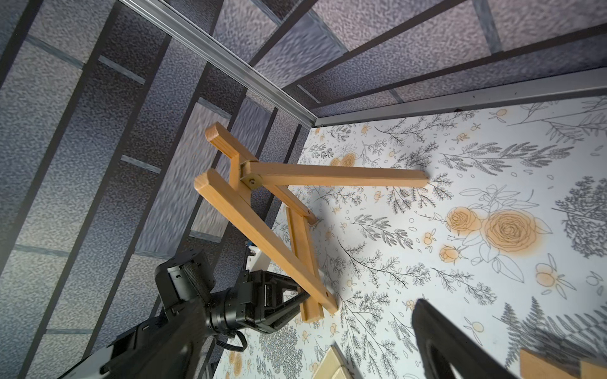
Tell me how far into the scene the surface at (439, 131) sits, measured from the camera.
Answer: I'd say 29.3 centimetres.
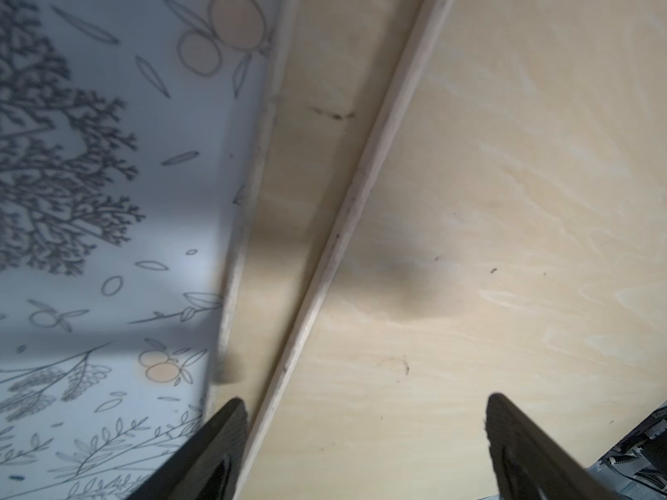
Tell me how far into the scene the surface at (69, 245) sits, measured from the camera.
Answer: I'd say 8.0 centimetres.
